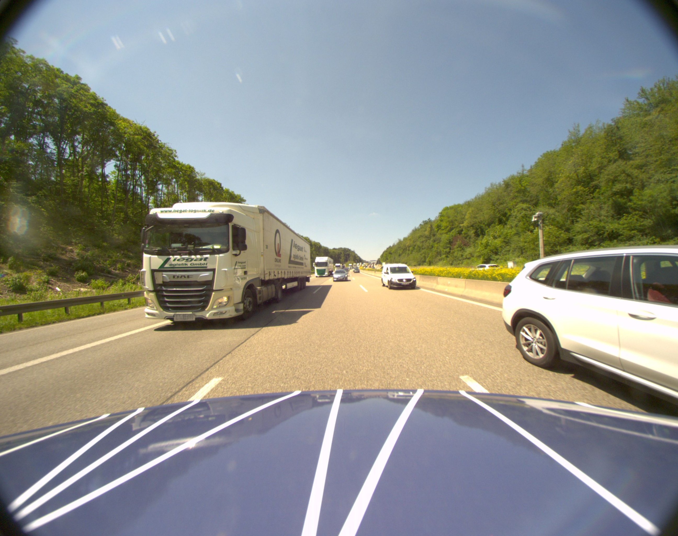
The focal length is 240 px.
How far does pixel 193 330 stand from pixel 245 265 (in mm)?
2377

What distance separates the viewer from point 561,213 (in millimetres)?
40449

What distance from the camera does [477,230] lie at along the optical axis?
77.5m

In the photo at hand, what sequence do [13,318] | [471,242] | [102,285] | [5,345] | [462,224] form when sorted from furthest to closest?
[462,224]
[471,242]
[102,285]
[13,318]
[5,345]

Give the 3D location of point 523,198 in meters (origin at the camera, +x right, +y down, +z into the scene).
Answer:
(39.58, -15.52, 51.42)

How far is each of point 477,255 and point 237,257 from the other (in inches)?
2633

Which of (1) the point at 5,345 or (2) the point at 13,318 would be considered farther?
(2) the point at 13,318

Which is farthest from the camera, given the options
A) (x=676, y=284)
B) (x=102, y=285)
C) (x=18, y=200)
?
(x=18, y=200)

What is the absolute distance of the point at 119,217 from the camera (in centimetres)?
4566

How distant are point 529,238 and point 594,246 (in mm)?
8275

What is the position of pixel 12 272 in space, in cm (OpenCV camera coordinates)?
(-2308, 13, 1674)

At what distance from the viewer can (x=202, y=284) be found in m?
6.29

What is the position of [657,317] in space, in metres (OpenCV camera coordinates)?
(3.09, 0.45, 2.31)

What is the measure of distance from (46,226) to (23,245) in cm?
519

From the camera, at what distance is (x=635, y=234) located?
28386mm

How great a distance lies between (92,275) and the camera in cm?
2124

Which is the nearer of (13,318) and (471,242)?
(13,318)

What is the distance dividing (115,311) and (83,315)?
1.21 m

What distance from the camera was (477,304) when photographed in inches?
192

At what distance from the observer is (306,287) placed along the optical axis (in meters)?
19.6

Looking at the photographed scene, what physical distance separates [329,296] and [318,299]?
1.20 metres

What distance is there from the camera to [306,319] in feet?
26.1

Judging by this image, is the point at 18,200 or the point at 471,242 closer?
the point at 18,200
